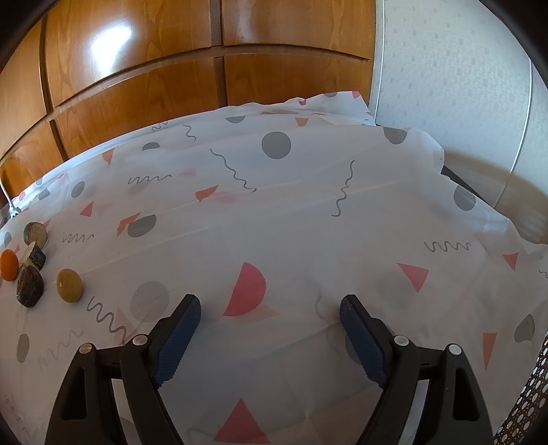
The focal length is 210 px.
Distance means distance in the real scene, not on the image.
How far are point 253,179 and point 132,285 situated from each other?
0.148 meters

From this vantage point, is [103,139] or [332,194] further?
[103,139]

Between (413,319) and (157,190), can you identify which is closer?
(413,319)

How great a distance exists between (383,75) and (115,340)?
66.5 cm

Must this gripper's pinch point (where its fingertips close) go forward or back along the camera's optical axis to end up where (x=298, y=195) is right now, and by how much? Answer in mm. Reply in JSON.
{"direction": "forward", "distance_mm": 55}

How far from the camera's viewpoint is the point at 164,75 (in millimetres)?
266

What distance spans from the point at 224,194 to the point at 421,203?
0.664ft

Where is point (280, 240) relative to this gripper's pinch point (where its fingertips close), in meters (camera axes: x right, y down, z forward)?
(0.006, -0.035, 0.019)

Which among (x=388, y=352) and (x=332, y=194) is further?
(x=332, y=194)

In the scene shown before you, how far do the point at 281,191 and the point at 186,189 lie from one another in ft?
0.320

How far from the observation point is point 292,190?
190 mm

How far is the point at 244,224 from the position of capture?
0.160m

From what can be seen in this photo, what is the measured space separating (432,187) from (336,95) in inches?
9.66

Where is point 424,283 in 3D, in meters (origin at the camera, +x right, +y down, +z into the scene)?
(0.109, 0.032, 0.117)

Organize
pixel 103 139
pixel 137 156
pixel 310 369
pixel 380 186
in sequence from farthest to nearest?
1. pixel 103 139
2. pixel 137 156
3. pixel 380 186
4. pixel 310 369

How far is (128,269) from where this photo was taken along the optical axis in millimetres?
131

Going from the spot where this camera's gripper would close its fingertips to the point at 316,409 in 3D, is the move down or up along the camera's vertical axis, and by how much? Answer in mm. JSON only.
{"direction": "down", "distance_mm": 44}

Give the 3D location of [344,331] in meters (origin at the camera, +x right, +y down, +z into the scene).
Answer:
(0.040, 0.050, 0.101)

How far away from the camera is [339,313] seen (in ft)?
0.358

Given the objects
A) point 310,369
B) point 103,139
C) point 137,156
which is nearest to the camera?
point 310,369

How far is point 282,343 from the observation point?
0.099 metres

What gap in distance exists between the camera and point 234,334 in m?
0.103

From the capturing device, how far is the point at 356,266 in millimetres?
131

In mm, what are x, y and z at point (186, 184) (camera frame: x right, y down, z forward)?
(-88, -58, 209)

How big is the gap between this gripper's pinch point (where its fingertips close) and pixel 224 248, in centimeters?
4.7

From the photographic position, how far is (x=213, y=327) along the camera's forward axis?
0.105 meters

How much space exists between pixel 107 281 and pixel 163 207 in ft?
0.289
